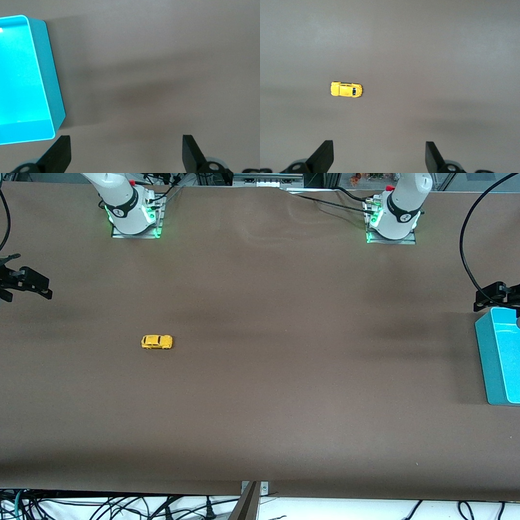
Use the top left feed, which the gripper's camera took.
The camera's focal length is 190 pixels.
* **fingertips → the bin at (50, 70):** 0.428 m
